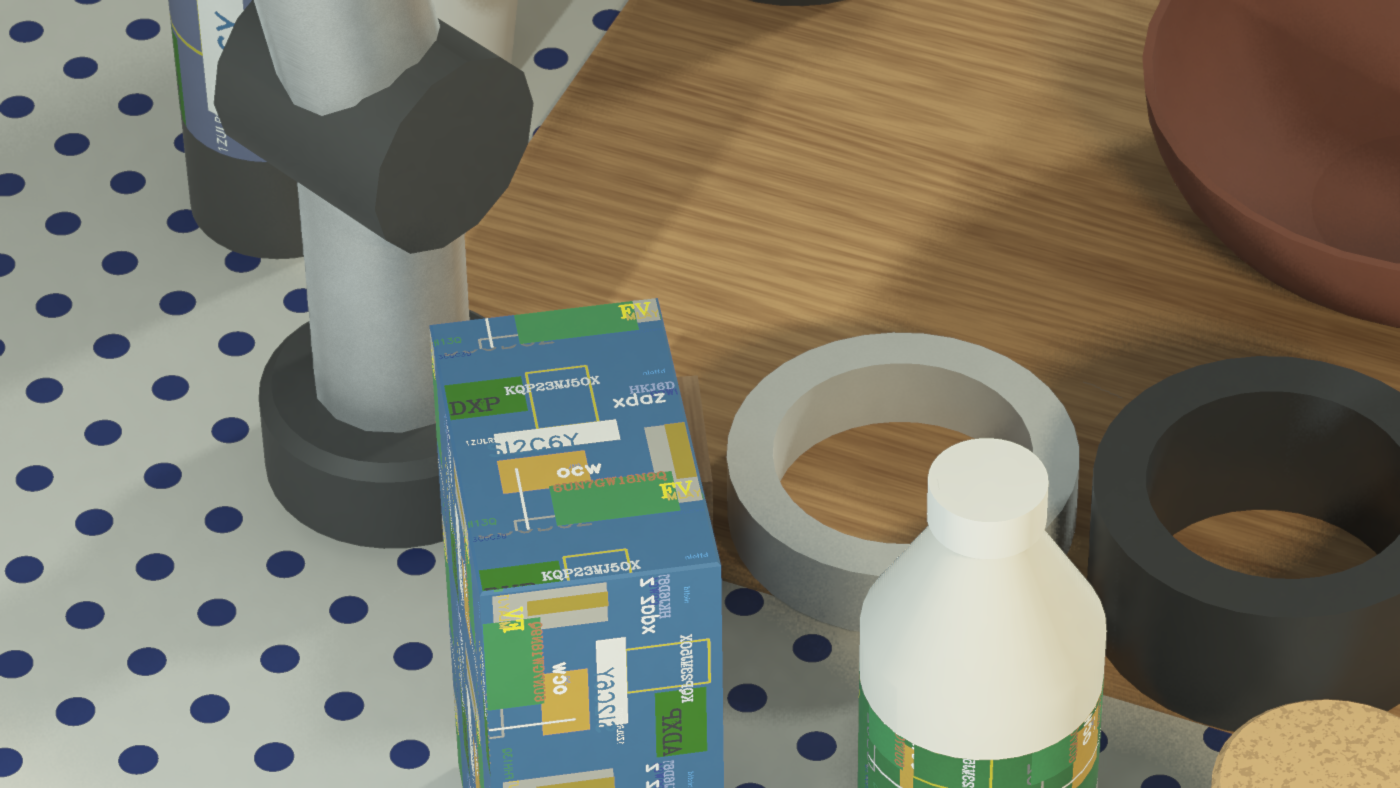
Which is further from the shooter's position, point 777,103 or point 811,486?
point 777,103

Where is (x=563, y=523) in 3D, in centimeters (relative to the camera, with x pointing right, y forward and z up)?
(-3.4, 127.6, -3.2)

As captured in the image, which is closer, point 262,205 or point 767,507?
point 767,507

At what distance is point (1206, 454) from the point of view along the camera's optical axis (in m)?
1.493

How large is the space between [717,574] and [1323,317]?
36.6cm

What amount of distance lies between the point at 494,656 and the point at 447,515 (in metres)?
0.086

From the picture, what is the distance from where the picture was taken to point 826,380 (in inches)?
59.94

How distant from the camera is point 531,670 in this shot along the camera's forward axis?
1.280m

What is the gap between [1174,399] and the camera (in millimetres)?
1480

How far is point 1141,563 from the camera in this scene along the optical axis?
4.696ft

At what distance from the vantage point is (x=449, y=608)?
4.579 ft

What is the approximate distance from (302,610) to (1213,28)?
0.353 m

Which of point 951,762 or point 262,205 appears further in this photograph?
point 262,205

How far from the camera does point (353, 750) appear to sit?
145.1 centimetres

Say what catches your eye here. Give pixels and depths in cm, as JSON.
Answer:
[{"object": "bottle", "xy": [981, 640], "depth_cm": 129.1}]

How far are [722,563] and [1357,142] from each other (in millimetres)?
271

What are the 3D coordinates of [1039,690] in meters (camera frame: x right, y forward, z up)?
(0.086, 1.297, -0.075)

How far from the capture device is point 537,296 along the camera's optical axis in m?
1.587
